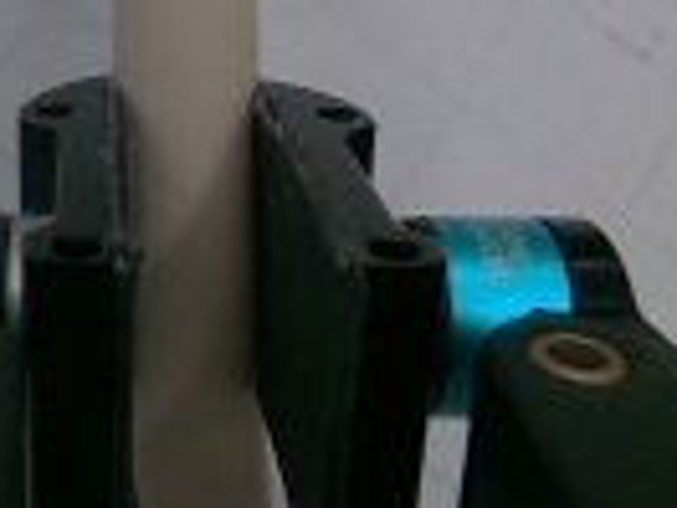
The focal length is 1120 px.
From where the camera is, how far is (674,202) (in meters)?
0.150

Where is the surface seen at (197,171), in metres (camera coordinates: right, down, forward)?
(-0.012, -0.007, 0.095)

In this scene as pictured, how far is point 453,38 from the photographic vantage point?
0.145 meters

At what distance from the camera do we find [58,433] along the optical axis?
7.5cm

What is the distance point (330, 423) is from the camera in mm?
78

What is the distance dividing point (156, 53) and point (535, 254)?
0.033 m

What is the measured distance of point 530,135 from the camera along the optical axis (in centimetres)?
14.6

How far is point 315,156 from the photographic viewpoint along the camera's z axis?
0.088m

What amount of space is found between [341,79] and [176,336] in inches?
2.14

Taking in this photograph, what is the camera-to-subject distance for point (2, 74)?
0.129 metres

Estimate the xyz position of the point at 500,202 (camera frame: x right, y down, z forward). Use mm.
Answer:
(19, -7, 144)

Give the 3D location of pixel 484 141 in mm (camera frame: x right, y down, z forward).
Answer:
(17, -14, 145)

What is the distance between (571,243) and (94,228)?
0.033m

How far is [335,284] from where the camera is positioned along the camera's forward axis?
76 mm

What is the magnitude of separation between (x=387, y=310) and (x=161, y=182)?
0.093 ft

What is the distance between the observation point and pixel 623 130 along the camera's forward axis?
0.150 meters
